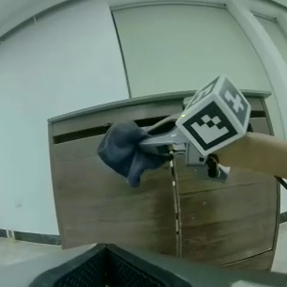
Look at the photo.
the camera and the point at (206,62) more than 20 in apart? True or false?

True

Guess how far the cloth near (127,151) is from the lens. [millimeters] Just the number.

271

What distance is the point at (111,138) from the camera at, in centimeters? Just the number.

26.2

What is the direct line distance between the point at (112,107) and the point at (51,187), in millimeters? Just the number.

873

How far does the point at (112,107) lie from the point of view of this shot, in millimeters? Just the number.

434

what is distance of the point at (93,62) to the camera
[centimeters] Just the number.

112.3

